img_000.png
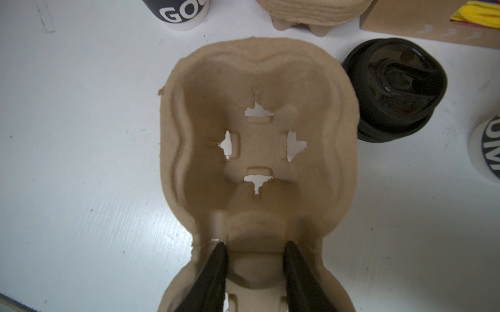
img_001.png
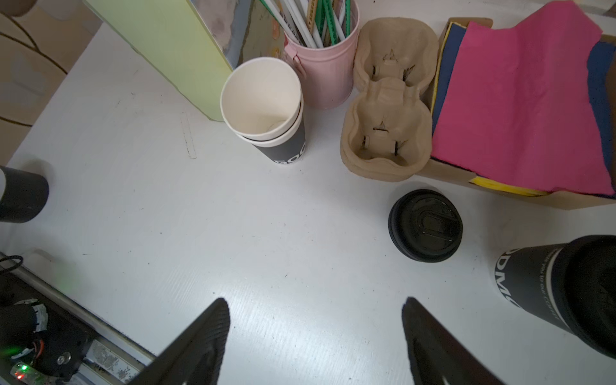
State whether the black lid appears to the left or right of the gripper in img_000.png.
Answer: Right.
